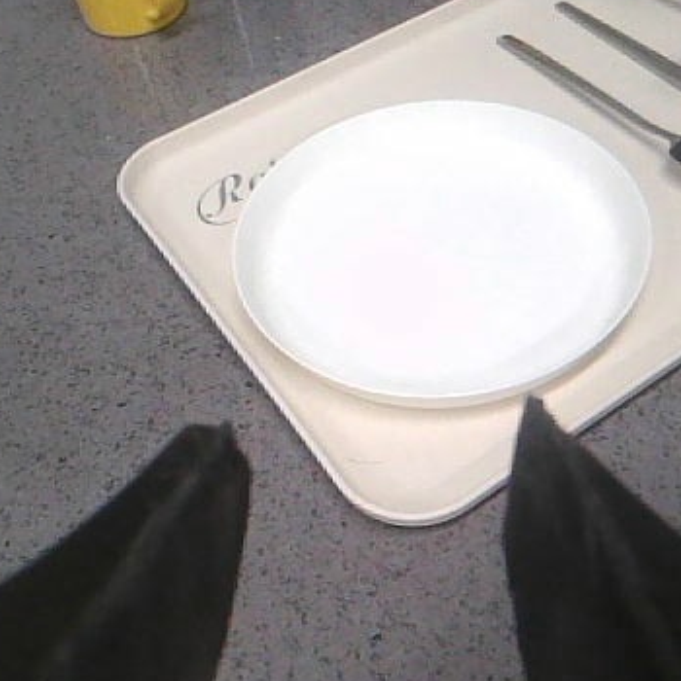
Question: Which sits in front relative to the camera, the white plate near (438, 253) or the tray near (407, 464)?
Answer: Should be the tray.

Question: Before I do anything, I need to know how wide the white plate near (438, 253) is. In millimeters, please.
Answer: Maybe 180 millimeters.

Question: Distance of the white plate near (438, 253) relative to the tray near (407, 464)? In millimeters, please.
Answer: 108 millimeters

